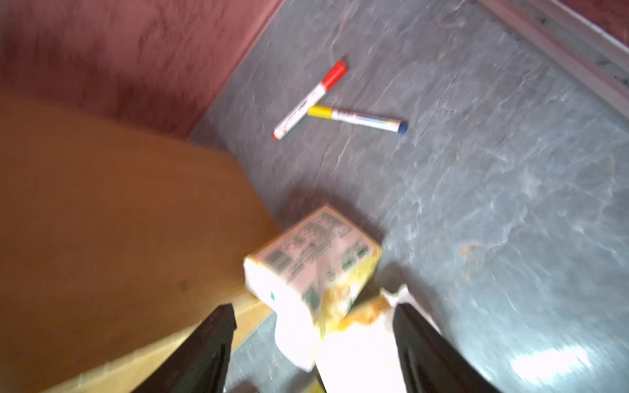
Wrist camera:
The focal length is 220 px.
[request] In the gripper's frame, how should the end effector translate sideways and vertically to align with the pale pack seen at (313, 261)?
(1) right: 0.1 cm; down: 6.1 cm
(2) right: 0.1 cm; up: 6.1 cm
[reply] 1
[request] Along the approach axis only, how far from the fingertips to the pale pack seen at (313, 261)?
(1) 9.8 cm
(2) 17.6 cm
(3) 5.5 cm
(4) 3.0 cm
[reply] 1
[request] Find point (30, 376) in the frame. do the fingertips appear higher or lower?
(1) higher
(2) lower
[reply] 1
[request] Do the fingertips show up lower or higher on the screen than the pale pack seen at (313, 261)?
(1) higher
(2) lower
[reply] 2
